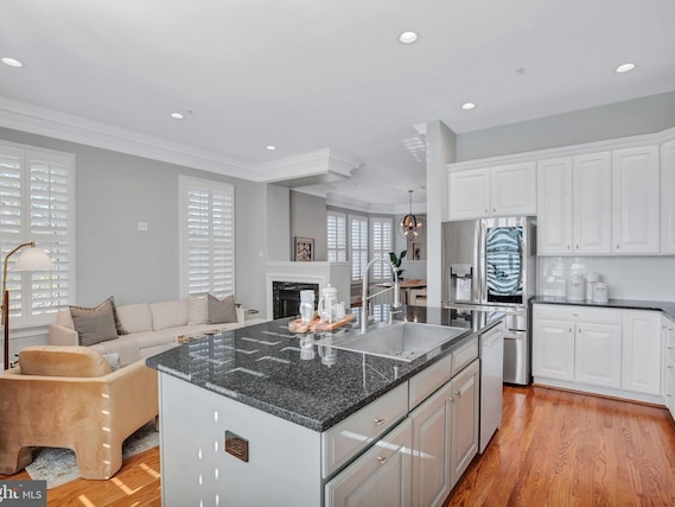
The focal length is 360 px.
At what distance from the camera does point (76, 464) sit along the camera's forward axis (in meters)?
2.38

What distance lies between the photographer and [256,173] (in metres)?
6.32

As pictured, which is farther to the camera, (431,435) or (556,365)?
(556,365)

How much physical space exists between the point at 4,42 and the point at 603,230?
208 inches

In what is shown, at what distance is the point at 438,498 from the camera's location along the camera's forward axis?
174 centimetres

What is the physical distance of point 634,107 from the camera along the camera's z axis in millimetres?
3541

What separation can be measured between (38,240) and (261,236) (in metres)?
3.08

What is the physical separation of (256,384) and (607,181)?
12.7 ft

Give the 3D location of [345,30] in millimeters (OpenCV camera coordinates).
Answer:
(59, -1533, 2490)

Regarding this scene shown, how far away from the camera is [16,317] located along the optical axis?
149 inches

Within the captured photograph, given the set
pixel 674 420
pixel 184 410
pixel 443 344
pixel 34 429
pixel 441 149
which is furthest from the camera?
pixel 441 149

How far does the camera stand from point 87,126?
420 cm

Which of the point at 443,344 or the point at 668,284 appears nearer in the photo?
the point at 443,344

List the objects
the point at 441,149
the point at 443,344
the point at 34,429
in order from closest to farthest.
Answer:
the point at 443,344, the point at 34,429, the point at 441,149

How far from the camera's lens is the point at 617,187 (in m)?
3.47

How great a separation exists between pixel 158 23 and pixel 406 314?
260 cm

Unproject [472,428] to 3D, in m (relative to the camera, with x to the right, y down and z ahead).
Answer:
(0.84, 1.08, 2.22)

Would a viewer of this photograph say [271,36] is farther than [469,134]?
No

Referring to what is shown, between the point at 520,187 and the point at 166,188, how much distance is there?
4531mm

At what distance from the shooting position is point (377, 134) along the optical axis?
4640mm

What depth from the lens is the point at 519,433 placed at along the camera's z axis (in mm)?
2757

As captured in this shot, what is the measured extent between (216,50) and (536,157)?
3264 millimetres

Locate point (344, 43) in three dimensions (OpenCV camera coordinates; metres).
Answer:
(0.05, -1.53, 2.64)
